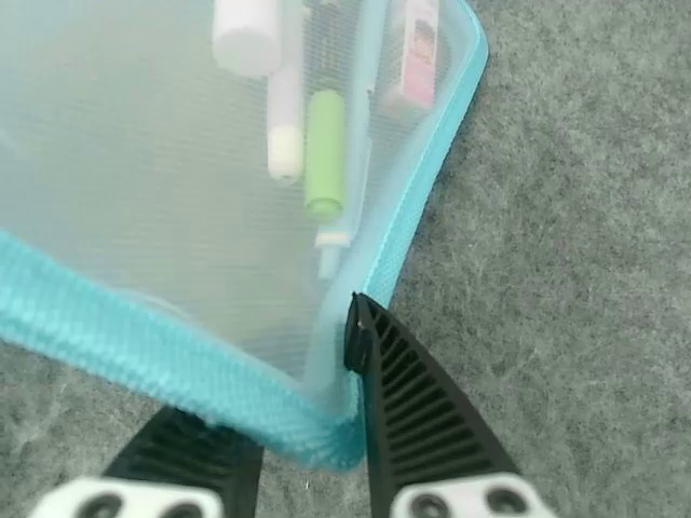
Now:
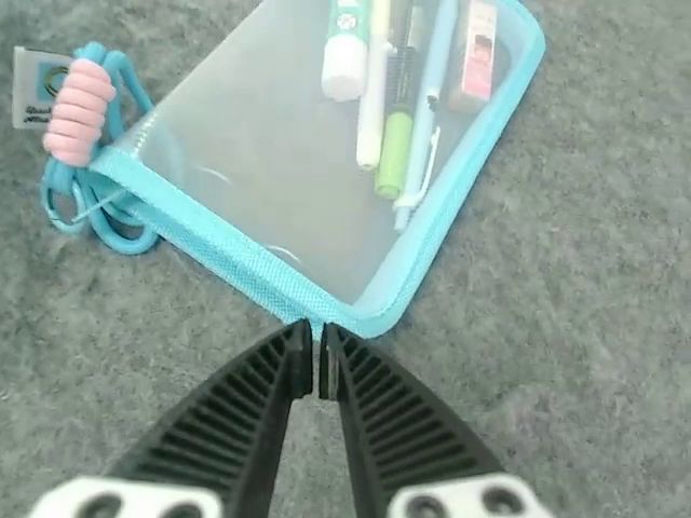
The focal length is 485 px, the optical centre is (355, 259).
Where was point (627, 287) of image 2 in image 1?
[656, 423]
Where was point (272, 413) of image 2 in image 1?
on the gripper
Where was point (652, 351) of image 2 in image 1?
[673, 497]
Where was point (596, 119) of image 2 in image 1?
[645, 198]
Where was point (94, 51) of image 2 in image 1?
out of view
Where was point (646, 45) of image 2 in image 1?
out of view
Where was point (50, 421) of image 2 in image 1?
out of view
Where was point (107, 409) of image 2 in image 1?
out of view
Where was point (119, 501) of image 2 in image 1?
on the gripper
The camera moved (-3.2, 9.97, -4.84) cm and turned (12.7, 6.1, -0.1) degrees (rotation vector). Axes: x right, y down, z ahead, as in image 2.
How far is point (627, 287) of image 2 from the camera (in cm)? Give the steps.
Same point in image 1: (656, 423)
Lens distortion: small
Corrected for the turn = (656, 423) rotated by (-12.7, -6.1, 0.1) degrees = (615, 540)
Parallax in y = 540 - 287 = 253 px
Pixels from centre = 540 - 259 = 281 px
Depth = (focal length * move down - pixels from centre * move ahead) / parallax = (485 * 9.97 - 281 * (-4.84)) / 253 = (4835.45 - (-1360.04)) / 253 = 6195.49 / 253 = 24.5 cm
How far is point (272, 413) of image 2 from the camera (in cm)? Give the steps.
Same point in image 1: it moves with the camera, so can't triangulate
Estimated depth ~ 10.2 cm
